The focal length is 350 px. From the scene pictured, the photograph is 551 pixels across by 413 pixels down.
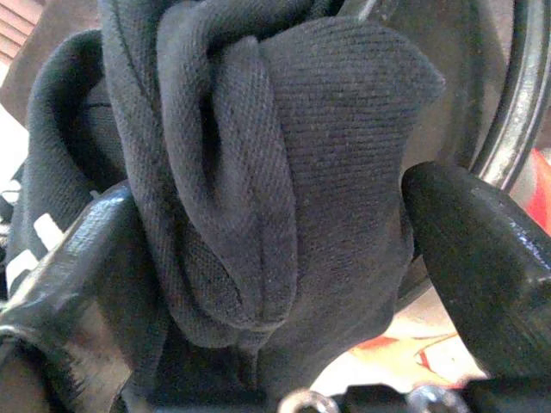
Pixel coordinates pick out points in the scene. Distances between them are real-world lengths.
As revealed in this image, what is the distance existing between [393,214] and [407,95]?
3.0 cm

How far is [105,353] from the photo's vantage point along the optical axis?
60mm

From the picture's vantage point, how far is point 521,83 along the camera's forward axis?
0.122m

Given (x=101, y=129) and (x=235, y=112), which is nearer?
(x=235, y=112)

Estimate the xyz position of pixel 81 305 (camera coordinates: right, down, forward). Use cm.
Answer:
(-3.1, 1.6, 5.5)

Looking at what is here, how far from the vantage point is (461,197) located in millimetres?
73

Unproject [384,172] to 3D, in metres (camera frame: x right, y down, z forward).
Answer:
(0.024, -0.006, 0.077)

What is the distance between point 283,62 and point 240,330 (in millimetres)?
61

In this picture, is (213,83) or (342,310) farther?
(342,310)

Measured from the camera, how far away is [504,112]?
0.404 ft

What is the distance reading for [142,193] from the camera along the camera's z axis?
0.222 feet

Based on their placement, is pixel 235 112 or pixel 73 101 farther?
pixel 73 101

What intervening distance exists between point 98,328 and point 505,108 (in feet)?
0.461

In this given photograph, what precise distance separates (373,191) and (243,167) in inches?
1.27

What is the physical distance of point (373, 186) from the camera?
0.252ft

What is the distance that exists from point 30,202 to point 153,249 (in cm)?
4.1

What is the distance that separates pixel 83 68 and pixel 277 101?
0.065m

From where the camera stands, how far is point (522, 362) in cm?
5.9

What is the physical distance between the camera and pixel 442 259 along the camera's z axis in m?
0.082

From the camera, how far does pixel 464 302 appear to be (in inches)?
2.90

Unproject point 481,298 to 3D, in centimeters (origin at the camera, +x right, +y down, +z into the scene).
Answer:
(4.0, 1.9, 6.7)
